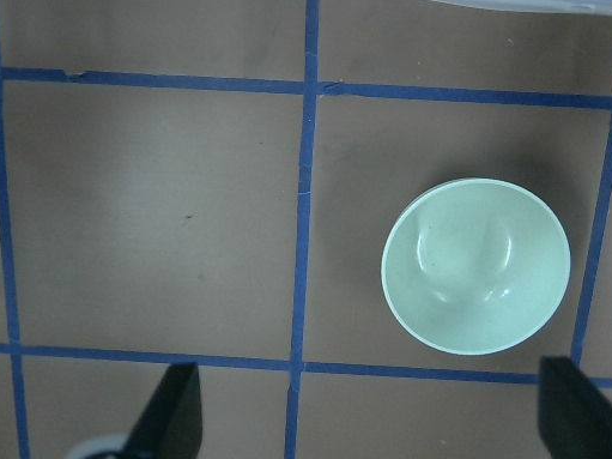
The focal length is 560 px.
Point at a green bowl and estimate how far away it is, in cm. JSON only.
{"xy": [474, 266], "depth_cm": 44.9}
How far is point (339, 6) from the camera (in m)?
0.413
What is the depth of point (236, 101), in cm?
43.0
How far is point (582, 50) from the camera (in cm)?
41.5
